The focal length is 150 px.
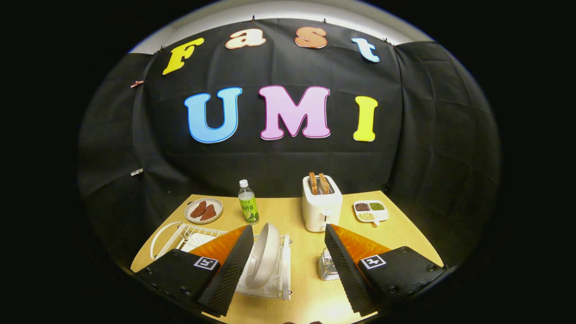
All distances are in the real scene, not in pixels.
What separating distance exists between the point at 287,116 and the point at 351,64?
52.6 cm

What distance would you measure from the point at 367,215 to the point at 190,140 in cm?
93.2

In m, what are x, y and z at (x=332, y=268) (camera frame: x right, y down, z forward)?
(0.100, 0.284, 0.269)

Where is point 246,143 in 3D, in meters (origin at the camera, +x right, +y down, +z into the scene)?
(-0.216, -0.134, 0.663)

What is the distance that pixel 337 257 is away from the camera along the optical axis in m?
0.092

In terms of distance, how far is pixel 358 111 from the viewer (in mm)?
679

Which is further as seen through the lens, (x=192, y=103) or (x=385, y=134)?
(x=385, y=134)

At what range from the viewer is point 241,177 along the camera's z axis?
2.397ft

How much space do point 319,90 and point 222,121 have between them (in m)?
0.492

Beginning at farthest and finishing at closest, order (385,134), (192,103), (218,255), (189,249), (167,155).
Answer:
(385,134) > (167,155) > (192,103) > (189,249) > (218,255)

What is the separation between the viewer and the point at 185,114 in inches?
21.93

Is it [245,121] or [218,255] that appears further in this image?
[245,121]

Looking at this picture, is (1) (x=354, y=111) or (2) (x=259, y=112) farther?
(1) (x=354, y=111)

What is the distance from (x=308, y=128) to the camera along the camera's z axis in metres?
0.673

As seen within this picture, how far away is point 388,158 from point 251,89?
93.7 cm

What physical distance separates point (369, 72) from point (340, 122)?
44.1 cm

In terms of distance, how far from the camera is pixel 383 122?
0.728m

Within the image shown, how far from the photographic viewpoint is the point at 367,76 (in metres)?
0.599

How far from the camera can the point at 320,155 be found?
73.8cm

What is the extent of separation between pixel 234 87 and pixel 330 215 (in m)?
0.720

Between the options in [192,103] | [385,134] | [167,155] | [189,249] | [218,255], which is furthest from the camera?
[385,134]

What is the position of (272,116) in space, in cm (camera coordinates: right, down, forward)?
(-8.9, -26.7, 62.8)

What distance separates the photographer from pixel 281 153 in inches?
27.75
